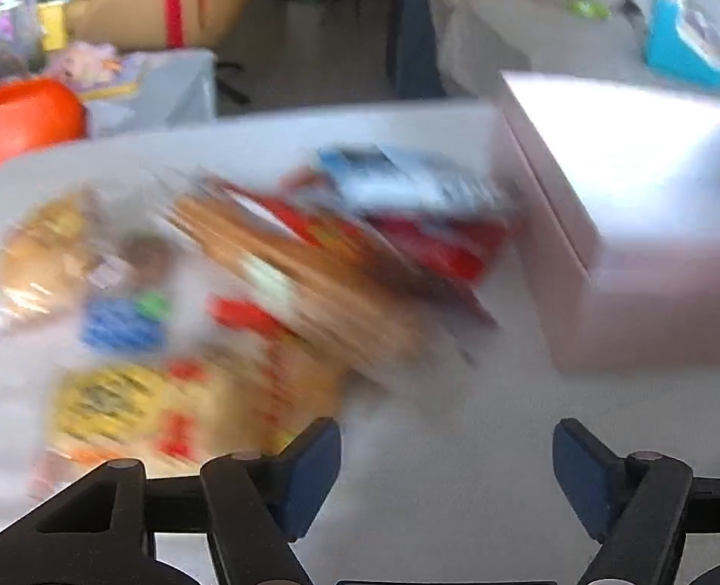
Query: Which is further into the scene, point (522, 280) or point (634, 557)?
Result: point (522, 280)
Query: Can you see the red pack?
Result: yes
